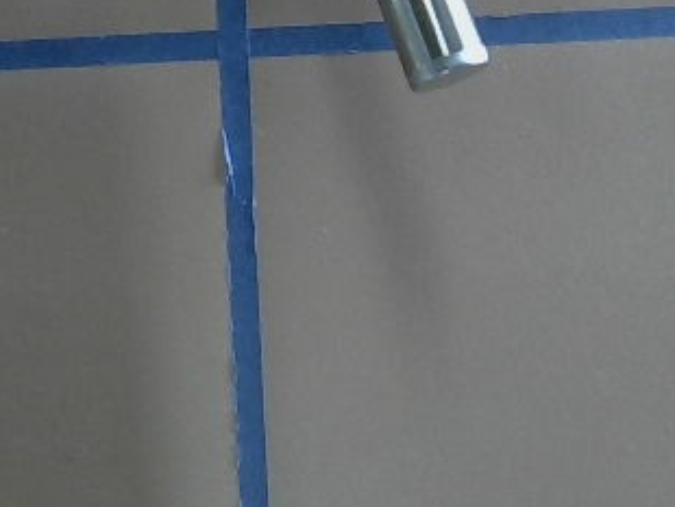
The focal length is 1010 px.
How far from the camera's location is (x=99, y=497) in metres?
0.34

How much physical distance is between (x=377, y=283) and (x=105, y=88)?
11.2cm

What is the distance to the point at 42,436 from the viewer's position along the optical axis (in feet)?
1.12

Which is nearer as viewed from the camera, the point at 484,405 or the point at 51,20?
the point at 51,20

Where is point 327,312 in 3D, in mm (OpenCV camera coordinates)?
(-3, 20, 340)

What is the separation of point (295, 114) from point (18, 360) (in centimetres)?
12.5

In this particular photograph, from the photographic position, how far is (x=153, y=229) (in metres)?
0.33

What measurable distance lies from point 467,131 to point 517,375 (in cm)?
8.3

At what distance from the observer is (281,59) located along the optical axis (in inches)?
12.97

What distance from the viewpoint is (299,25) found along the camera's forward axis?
0.33m

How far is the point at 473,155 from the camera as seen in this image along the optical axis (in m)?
0.34

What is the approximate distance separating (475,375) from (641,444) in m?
0.06

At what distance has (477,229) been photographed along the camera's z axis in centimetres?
33.9

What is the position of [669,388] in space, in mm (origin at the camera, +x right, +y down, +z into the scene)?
(110, 45, 348)

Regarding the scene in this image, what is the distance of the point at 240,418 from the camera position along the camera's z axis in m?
0.34

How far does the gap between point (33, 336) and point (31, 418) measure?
28mm

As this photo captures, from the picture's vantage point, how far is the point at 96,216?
0.33 metres

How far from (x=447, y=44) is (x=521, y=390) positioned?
161 mm

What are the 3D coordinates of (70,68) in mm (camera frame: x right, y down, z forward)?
(-89, -61, 327)
